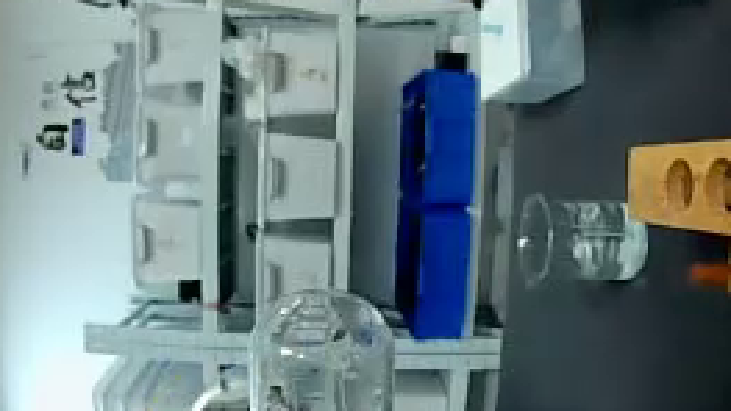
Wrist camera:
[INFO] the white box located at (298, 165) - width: 22cm.
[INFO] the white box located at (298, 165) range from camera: 174cm.
